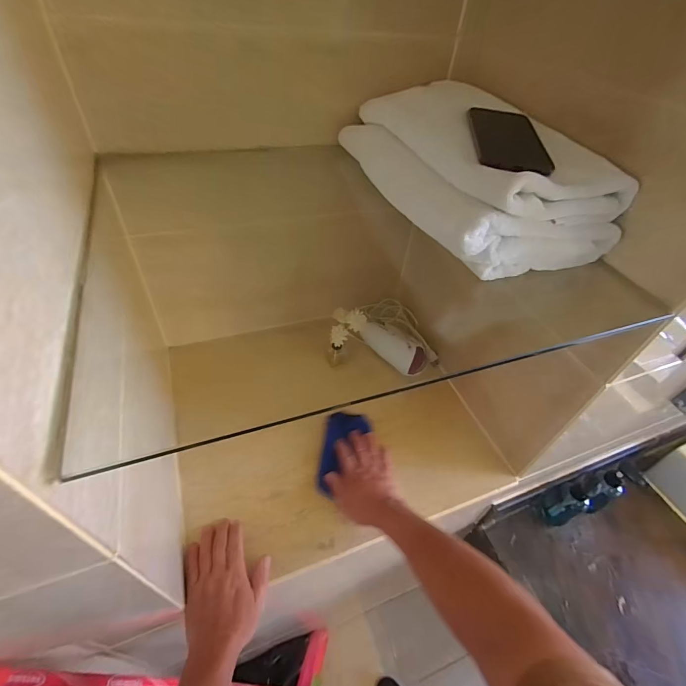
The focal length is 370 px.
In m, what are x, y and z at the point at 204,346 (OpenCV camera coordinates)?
(-0.282, 0.007, 0.753)

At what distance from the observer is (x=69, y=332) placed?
31.3 cm

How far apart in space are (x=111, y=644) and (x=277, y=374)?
518mm

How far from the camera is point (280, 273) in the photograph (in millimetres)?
829

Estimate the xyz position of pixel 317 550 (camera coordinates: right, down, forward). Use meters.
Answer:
(-0.041, 0.334, 0.595)

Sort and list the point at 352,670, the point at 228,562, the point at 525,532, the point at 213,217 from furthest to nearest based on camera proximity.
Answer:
the point at 352,670 → the point at 525,532 → the point at 213,217 → the point at 228,562

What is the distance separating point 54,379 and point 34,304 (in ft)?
0.18

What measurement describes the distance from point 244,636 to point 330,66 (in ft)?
2.70

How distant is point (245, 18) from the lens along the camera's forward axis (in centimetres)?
50.5

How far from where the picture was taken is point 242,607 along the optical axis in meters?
0.51

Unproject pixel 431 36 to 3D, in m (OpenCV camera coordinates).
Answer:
(0.144, -0.498, 0.602)

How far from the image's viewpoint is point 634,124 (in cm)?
42.1

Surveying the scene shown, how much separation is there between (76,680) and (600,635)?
2.915ft

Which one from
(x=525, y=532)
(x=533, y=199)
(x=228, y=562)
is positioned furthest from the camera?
(x=525, y=532)

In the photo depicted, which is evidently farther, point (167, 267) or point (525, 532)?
point (525, 532)

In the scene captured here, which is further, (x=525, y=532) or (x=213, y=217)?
(x=525, y=532)

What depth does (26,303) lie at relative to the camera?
0.841 feet

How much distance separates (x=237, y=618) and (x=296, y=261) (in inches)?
25.32

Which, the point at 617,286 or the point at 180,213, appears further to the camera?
the point at 180,213

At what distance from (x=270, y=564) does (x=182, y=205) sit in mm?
643

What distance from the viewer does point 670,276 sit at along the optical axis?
1.316 feet

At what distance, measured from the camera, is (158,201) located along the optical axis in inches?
26.41

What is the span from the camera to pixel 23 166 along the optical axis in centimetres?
29.7
